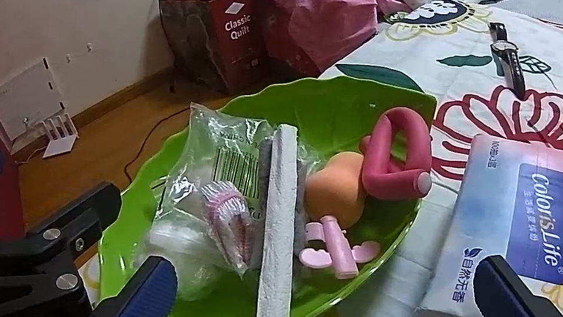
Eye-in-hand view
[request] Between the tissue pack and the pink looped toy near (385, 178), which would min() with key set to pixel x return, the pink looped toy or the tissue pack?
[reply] the pink looped toy
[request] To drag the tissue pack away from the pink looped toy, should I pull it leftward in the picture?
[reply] no
